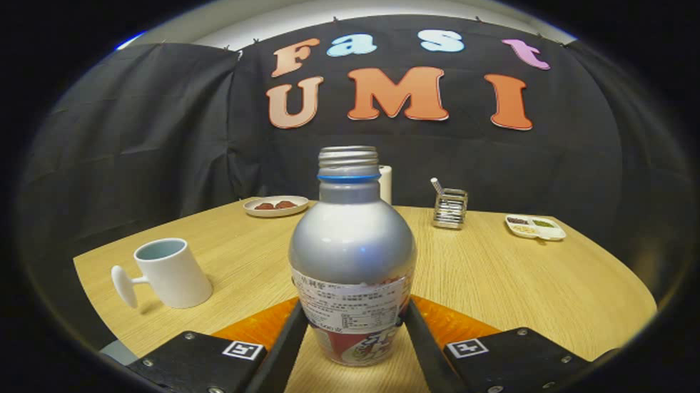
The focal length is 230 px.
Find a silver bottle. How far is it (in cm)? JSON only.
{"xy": [353, 242], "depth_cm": 9.4}
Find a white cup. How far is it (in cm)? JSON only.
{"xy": [173, 274], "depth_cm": 18.0}
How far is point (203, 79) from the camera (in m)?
0.78
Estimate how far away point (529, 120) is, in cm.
57.8
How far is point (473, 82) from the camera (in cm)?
60.6
